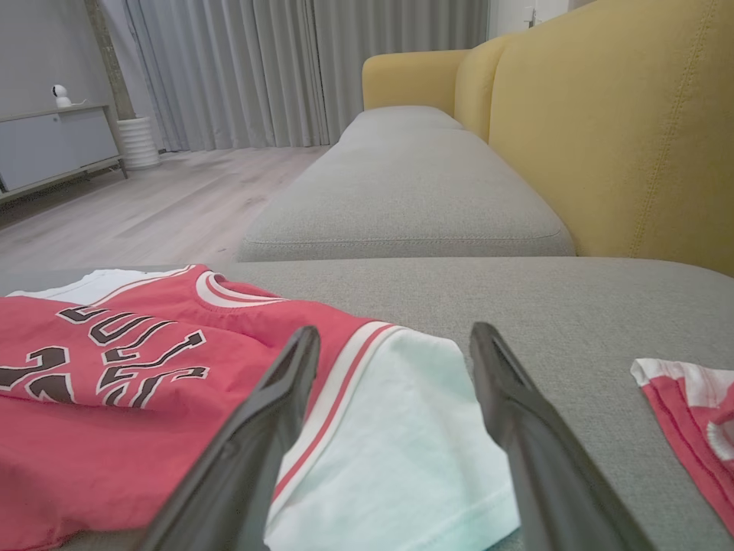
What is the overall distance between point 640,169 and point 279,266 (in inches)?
19.07

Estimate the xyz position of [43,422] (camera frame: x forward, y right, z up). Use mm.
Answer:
(208, -180, -82)

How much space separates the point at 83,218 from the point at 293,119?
2.108 meters

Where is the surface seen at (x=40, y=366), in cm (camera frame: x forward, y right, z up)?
(24.6, -21.2, -5.9)

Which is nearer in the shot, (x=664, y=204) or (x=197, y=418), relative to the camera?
(x=197, y=418)

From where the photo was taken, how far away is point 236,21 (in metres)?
3.334

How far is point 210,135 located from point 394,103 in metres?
1.980

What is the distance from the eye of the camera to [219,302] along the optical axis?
0.929 ft

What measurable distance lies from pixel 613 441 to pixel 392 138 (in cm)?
113.0

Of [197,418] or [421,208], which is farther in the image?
[421,208]

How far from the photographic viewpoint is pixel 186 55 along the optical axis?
3.487 m

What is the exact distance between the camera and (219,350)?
241mm

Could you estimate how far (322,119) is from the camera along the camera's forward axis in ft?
11.817

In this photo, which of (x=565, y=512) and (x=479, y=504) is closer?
(x=565, y=512)

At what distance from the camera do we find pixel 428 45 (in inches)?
129.11

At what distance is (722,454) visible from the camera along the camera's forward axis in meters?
0.156

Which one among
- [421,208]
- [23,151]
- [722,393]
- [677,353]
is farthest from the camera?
[23,151]

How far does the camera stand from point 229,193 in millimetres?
2249

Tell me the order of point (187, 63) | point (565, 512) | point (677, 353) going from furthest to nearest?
point (187, 63) → point (677, 353) → point (565, 512)

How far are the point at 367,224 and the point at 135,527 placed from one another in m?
0.498

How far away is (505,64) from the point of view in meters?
1.233

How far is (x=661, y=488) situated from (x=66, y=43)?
374.5 cm

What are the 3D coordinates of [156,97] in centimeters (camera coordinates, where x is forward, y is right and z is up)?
(365.6, -192.7, 162.6)
